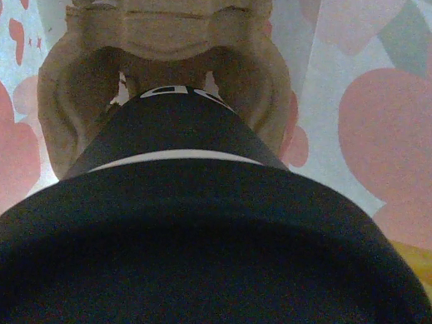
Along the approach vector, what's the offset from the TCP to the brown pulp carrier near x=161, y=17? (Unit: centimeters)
Estimated 7.2 centimeters.
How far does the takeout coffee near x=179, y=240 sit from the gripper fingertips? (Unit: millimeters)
roughly 50 millimeters
